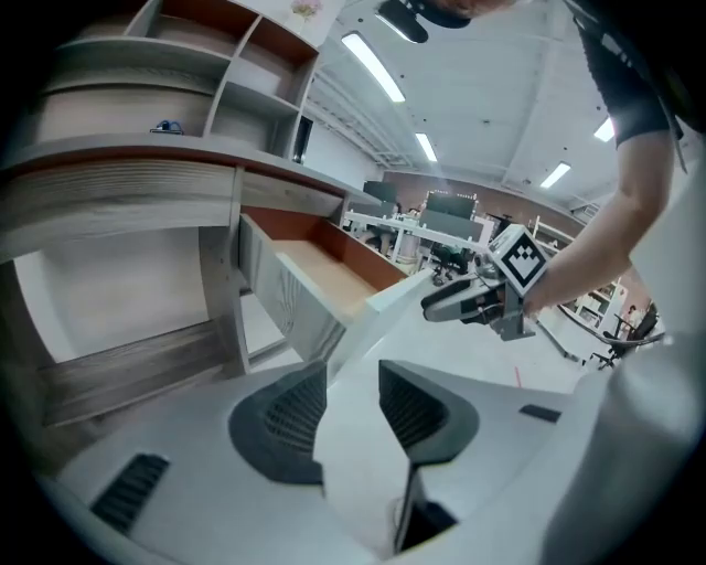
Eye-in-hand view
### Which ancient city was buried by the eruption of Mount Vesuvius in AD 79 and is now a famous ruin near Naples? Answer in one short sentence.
The city was Pompeii.

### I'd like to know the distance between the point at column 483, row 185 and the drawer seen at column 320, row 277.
511 centimeters

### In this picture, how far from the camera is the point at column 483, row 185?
327 centimeters

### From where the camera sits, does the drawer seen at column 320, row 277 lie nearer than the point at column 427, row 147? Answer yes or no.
yes

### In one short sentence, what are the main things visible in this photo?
A wooden desk with shelves and a drawer, a gripper with a black-and-white marker, a person's arm, office desks, chairs and ceiling lights are in view.

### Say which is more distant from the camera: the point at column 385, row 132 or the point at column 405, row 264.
the point at column 385, row 132

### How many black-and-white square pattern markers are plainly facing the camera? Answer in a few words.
Just one marker.

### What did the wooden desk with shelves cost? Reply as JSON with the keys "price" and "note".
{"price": null, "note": "The photo can't show what the desk cost."}

